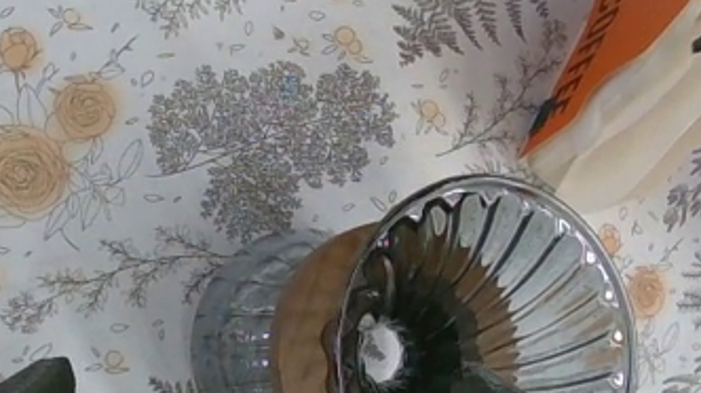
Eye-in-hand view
sideways offset the round wooden collar at pixel (315,290) vs gripper
Use a full sentence.
The side offset from the fingertips to the round wooden collar at pixel (315,290) works out to 1.8cm right.
What's the along-axis gap between the gripper tips and the round wooden collar at pixel (315,290)? Use a full sentence.
The forward distance from the fingertips along the gripper's pointing direction to the round wooden collar at pixel (315,290) is 10.5cm.
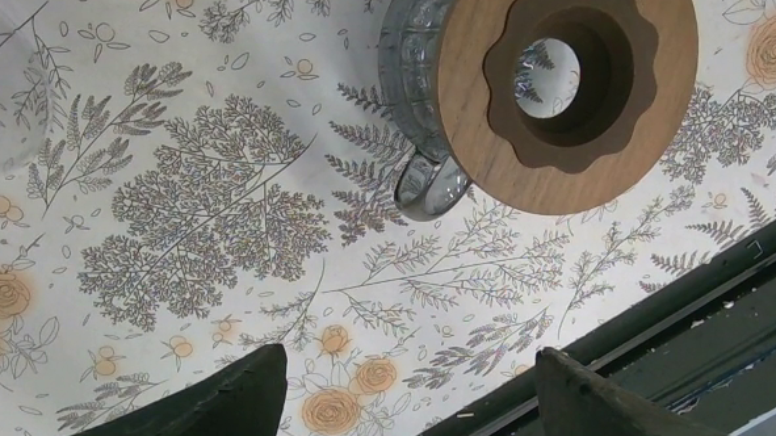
sideways offset the round wooden collar at pixel (565,187) vs gripper
Use a full sentence.
The side offset from the fingertips to the round wooden collar at pixel (565,187) works out to 5.9cm right.
What's the along-axis gap between the gripper tips and the round wooden collar at pixel (565,187)? Use a full sentence.
The forward distance from the fingertips along the gripper's pointing direction to the round wooden collar at pixel (565,187) is 7.6cm.
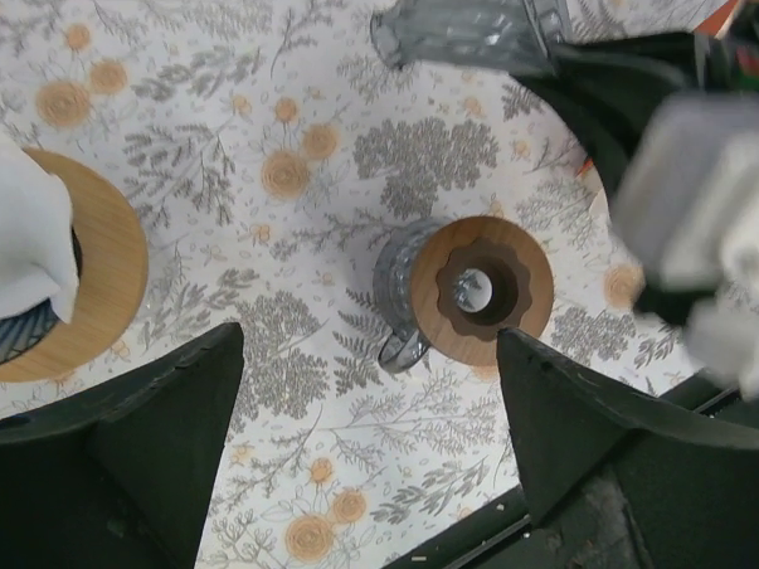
sideways offset the round wooden collar at pixel (490,244) vs gripper
Use a full sentence.
The side offset from the fingertips to the round wooden collar at pixel (490,244) works out to 7.8cm right.
What's the along-axis gap between the gripper tips and the round wooden collar at pixel (490,244)? Use a full sentence.
The forward distance from the fingertips along the gripper's pointing direction to the round wooden collar at pixel (490,244) is 14.3cm.
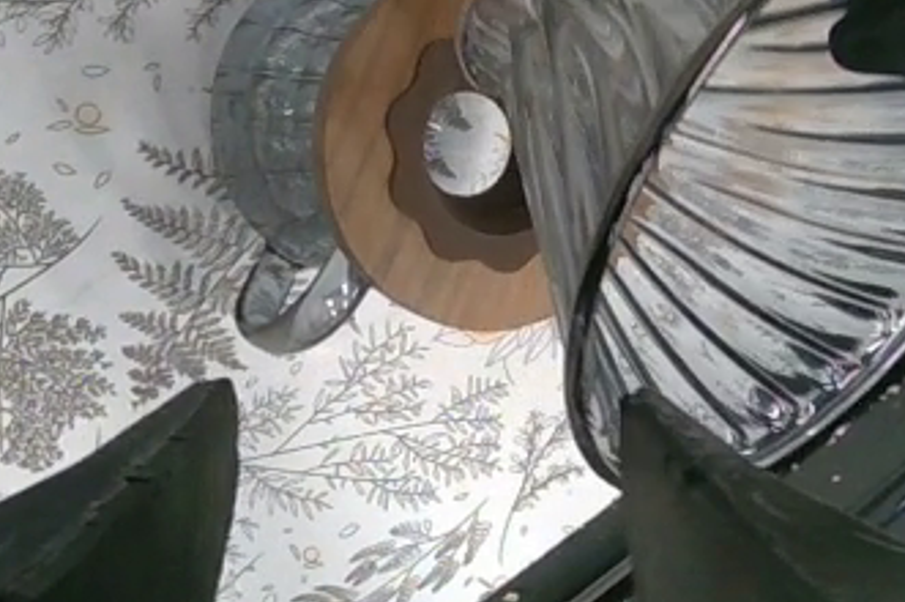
sideways offset the round wooden collar at pixel (490,288) vs gripper
Use a full sentence.
The side offset from the fingertips to the round wooden collar at pixel (490,288) works out to 1.6cm right.
What's the along-axis gap between the gripper tips and the round wooden collar at pixel (490,288)? Use a full sentence.
The forward distance from the fingertips along the gripper's pointing direction to the round wooden collar at pixel (490,288) is 10.3cm.
